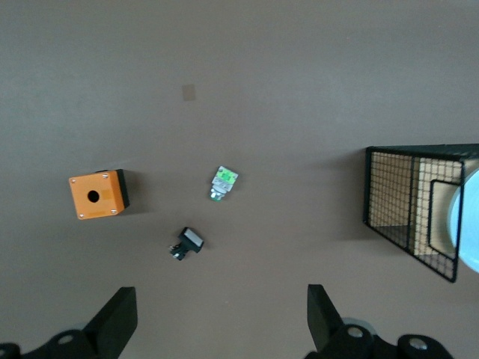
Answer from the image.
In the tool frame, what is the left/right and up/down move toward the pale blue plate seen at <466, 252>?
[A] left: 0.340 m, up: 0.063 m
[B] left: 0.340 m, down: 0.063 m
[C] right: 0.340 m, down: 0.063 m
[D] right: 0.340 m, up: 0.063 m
C
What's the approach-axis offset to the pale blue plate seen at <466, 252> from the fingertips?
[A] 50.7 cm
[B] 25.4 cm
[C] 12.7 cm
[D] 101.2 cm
B
